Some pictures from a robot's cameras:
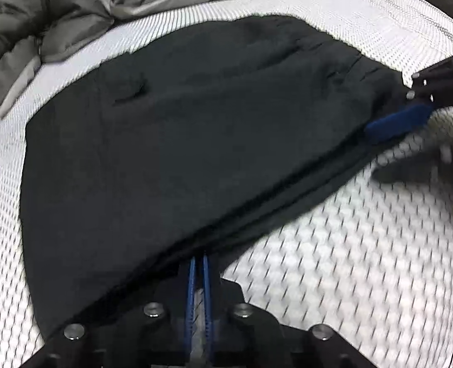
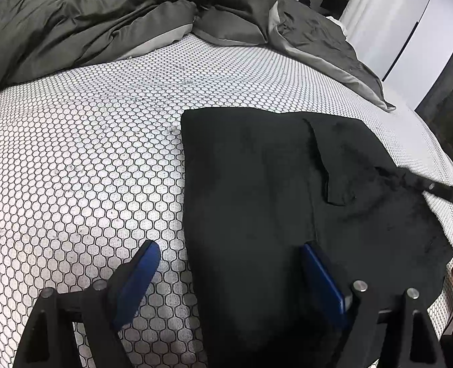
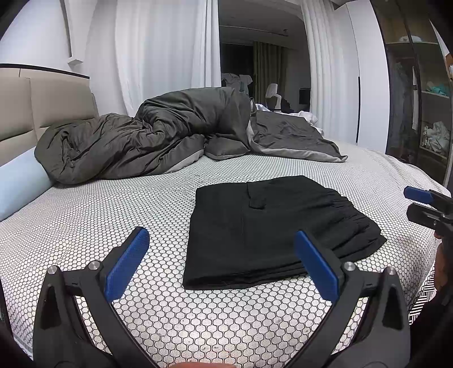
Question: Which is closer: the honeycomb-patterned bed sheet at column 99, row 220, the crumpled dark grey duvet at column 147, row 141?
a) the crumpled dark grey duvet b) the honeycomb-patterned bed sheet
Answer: b

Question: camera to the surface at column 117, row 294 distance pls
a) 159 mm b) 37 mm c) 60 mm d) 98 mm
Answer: c

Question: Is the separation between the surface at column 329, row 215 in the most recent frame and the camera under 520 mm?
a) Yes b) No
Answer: a

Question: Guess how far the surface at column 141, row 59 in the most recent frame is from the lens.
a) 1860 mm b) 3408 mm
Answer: a

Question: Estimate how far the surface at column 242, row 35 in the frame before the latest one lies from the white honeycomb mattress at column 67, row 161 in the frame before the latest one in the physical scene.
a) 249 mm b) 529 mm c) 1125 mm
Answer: b

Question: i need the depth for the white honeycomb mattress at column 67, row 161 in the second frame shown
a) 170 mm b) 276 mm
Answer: a

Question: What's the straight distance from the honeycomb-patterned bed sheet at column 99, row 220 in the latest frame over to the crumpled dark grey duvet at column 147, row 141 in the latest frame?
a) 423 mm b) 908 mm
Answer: a

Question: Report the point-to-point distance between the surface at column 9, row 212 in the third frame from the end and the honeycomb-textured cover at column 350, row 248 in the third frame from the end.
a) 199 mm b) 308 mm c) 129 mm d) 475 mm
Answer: b

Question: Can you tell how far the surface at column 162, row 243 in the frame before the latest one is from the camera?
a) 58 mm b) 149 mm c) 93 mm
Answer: b

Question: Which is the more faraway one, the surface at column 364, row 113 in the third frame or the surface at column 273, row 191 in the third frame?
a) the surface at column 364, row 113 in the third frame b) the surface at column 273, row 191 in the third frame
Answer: a

